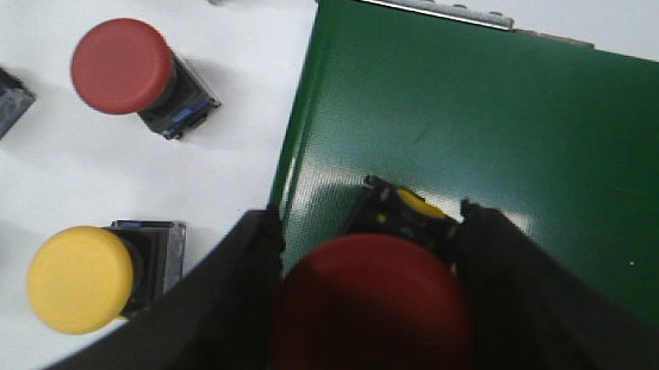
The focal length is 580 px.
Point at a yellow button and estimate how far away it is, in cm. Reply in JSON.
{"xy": [82, 269], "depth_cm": 21.3}
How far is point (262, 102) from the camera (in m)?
0.298
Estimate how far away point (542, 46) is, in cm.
23.0
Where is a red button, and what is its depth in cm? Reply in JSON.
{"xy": [122, 67], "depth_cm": 22.5}
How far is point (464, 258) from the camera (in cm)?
12.2
